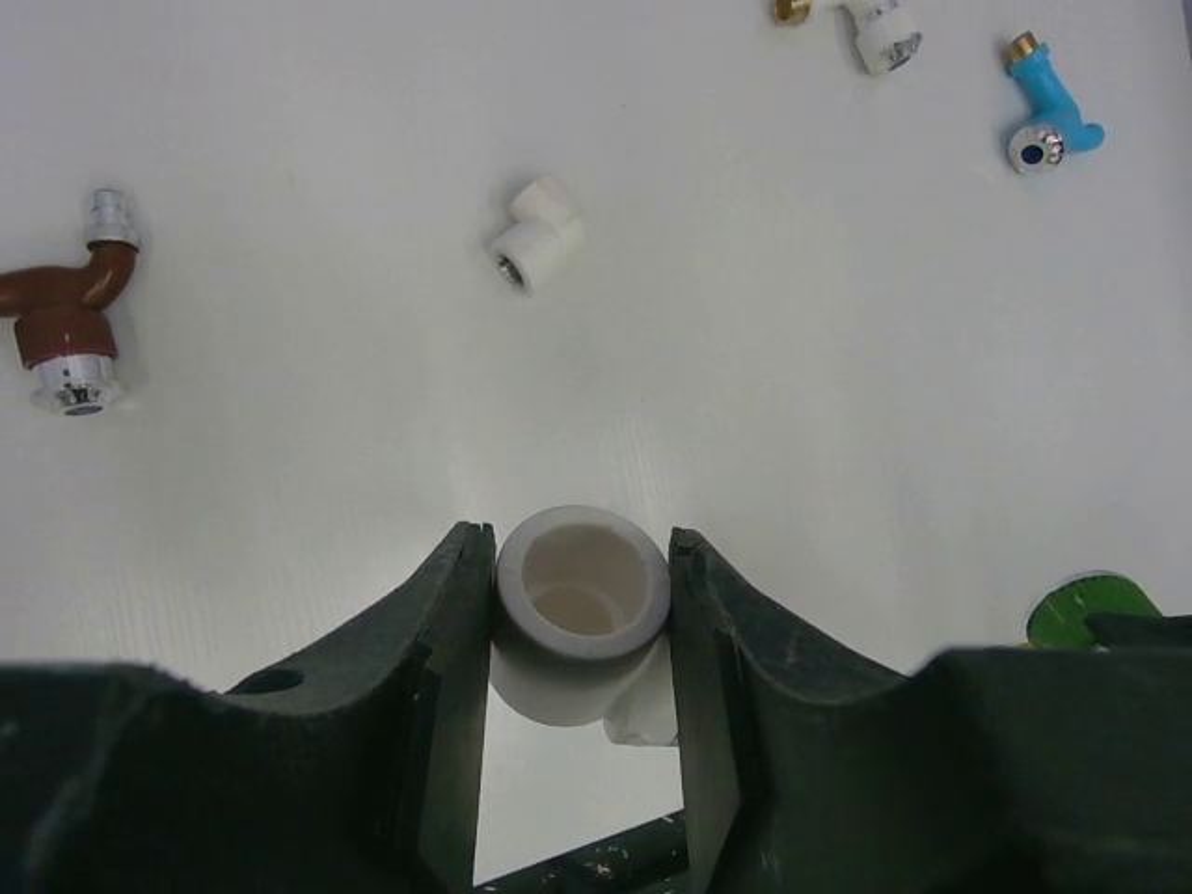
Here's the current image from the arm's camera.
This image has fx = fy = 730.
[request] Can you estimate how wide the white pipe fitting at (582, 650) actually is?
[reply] 1.1 inches.
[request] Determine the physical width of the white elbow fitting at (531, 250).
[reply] 2.2 inches.
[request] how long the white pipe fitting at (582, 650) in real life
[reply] 1.6 inches.
